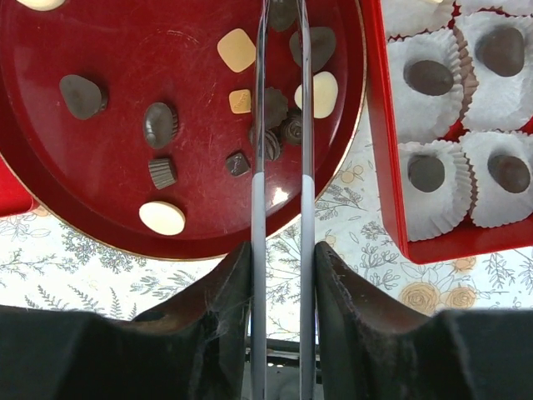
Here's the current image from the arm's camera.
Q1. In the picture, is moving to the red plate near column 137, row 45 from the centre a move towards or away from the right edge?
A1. away from

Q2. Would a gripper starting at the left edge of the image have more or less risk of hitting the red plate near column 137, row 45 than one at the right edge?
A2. more

